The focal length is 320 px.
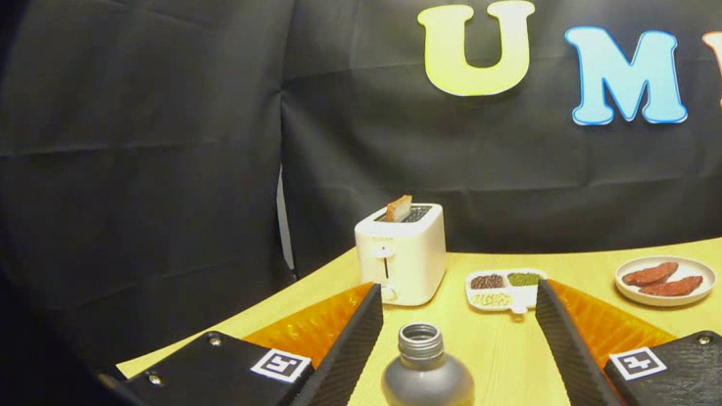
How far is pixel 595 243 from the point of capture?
24.80 inches

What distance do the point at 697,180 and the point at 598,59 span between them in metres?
0.47

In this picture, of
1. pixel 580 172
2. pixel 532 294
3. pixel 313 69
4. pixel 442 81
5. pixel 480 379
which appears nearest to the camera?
pixel 480 379

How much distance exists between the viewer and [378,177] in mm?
848

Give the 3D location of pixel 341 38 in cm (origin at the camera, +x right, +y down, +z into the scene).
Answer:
(-9.0, -53.4, 82.6)

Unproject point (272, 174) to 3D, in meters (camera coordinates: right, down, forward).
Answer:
(-0.267, -0.087, 0.936)

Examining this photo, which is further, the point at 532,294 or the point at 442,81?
the point at 442,81

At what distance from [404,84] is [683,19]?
33.62 inches

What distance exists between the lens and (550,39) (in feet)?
1.93

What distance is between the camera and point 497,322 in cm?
41.9

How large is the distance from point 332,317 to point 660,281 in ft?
1.81

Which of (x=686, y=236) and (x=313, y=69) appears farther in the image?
(x=313, y=69)

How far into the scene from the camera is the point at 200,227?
0.78m

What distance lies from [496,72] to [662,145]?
485 millimetres

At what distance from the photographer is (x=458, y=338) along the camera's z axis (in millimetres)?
399

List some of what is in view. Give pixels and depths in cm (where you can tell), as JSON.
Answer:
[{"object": "grey bottle", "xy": [428, 388]}, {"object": "white toaster", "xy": [402, 253], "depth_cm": 47.2}, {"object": "small white divided dish", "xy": [502, 288], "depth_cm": 50.5}]

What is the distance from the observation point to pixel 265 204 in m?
0.93

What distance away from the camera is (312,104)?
0.89 meters
